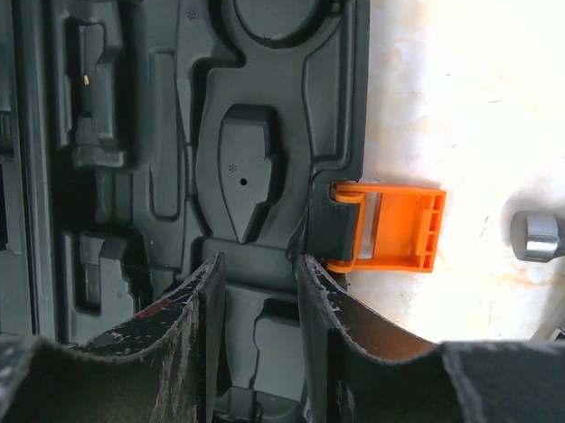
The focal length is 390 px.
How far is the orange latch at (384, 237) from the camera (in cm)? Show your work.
Actual span: about 3.6 cm
Edges: (382, 269), (389, 185)
Span in pixels = sqrt((389 - 382)^2 + (269 - 185)^2) = 84 px
Distance = focal length * actual span / span in pixels = 390 * 3.6 / 84 = 16.7 cm
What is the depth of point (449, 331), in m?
0.176
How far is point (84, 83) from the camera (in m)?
0.179
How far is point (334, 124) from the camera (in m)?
0.146
